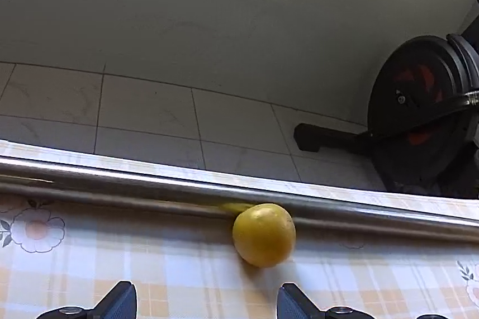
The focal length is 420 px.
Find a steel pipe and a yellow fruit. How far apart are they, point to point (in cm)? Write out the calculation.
Steel pipe: at (102, 186), depth ≈ 29.7 cm
Yellow fruit: at (263, 232), depth ≈ 29.1 cm
Gap across the image ≈ 12.0 cm
Depth gap = 29.7 - 29.1 = 0.6 cm
Total distance = √(gap across the image² + depth gap²) = √(12.0² + 0.6²) = 12.0 cm
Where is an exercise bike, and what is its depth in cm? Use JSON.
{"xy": [434, 136], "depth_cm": 105.2}
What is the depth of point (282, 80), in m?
1.397
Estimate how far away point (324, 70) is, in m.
1.376
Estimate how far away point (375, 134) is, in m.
1.290
